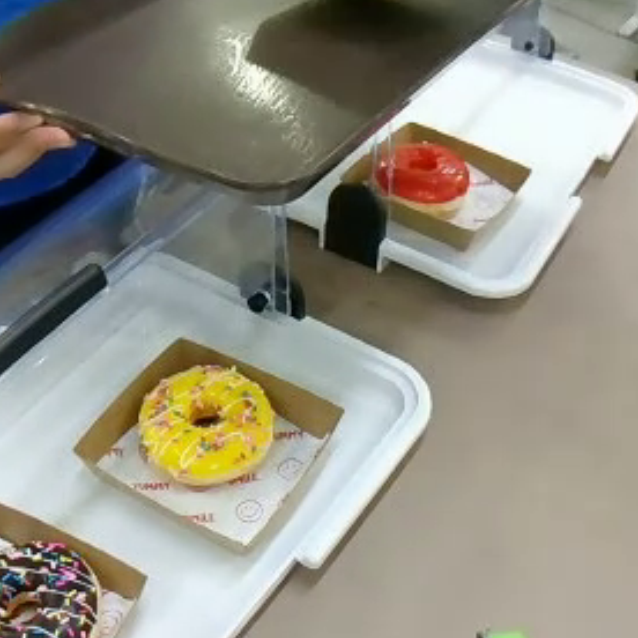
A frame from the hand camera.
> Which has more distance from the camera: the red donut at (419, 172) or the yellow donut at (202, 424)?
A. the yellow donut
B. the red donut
B
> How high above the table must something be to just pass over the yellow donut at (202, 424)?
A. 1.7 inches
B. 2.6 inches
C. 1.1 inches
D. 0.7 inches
A
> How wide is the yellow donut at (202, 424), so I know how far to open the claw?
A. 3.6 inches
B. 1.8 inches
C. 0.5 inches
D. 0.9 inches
A
